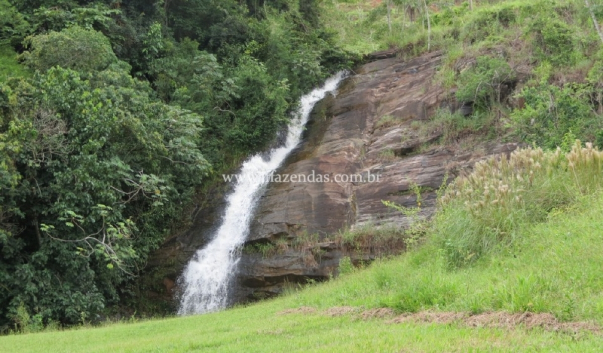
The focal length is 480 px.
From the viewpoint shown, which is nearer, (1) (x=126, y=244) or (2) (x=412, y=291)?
(2) (x=412, y=291)

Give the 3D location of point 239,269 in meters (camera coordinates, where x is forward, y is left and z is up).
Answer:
(16.27, 2.09, -3.15)

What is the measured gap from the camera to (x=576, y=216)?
802cm

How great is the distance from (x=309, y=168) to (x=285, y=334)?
1326 centimetres

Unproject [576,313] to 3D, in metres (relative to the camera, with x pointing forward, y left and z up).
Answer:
(4.95, -2.84, -1.42)

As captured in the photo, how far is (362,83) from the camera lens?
28484 millimetres

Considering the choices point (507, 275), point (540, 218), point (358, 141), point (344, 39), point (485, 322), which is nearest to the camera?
point (485, 322)

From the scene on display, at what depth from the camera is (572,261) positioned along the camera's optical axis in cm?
636

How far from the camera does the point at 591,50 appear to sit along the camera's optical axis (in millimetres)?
17844

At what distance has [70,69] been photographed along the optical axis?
51.9ft

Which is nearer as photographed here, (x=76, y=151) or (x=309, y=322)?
(x=309, y=322)

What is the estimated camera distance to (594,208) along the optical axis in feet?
26.3

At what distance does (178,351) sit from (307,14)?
31422 mm

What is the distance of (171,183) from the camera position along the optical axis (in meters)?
18.5

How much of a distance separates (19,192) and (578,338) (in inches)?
572

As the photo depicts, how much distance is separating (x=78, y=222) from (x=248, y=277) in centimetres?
562

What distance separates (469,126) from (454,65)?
5.49 m

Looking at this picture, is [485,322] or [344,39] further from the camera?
[344,39]

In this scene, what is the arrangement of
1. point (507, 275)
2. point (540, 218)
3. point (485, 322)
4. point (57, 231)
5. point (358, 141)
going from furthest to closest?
point (358, 141) → point (57, 231) → point (540, 218) → point (507, 275) → point (485, 322)

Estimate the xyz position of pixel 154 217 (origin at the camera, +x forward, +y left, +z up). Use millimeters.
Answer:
(18312, 5649, -1588)

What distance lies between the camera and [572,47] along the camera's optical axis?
18250 mm

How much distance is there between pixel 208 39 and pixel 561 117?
20820 millimetres

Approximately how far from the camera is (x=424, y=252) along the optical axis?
9812mm
